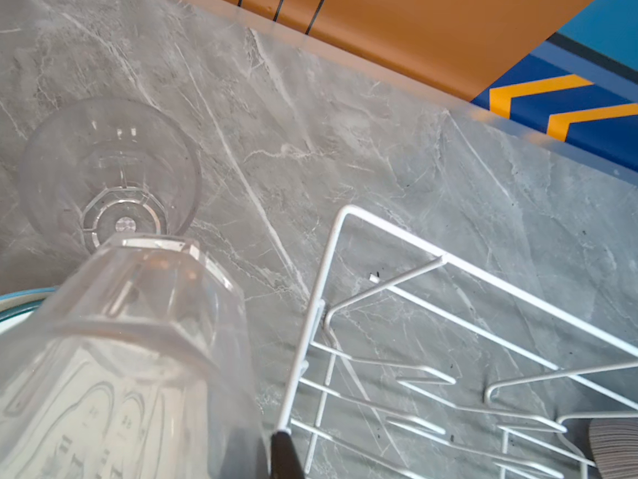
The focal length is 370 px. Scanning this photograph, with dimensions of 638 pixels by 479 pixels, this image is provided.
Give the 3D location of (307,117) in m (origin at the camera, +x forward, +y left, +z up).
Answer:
(0.334, 0.013, 0.102)

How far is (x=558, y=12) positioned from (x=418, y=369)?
311 mm

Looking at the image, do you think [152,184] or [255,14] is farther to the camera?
[255,14]

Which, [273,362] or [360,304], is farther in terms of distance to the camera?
[360,304]

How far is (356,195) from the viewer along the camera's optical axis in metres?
0.334

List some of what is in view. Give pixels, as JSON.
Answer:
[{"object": "glass tumbler", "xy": [117, 386]}]

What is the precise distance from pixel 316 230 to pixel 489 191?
0.197 meters

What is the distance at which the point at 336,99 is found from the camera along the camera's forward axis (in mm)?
353

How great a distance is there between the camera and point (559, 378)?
1.225 ft

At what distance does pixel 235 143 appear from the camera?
298mm

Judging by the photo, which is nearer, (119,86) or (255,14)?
(119,86)

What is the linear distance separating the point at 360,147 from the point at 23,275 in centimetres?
28.3

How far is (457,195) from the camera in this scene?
38.3cm

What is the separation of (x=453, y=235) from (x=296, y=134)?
17.0 cm

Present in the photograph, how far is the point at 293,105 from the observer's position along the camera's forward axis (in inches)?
13.03

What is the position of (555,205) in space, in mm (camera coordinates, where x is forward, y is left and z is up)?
(435, -243, 34)

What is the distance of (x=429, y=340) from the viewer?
326mm

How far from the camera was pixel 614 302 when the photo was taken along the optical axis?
1.412 ft
